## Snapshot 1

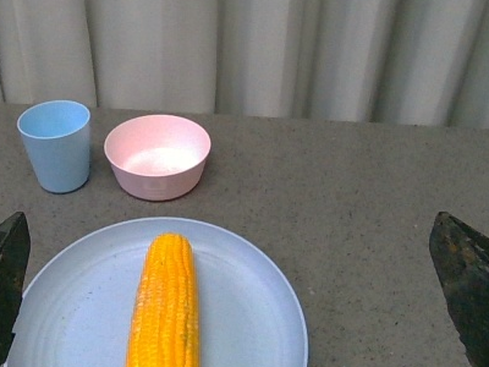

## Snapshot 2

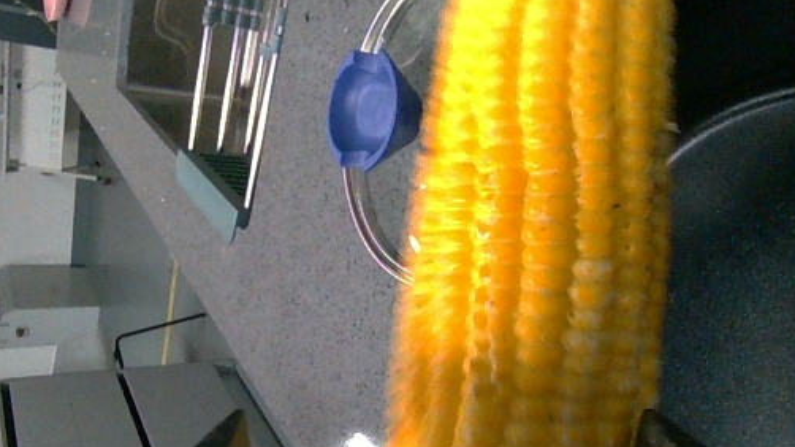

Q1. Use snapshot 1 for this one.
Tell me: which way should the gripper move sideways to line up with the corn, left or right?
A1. left

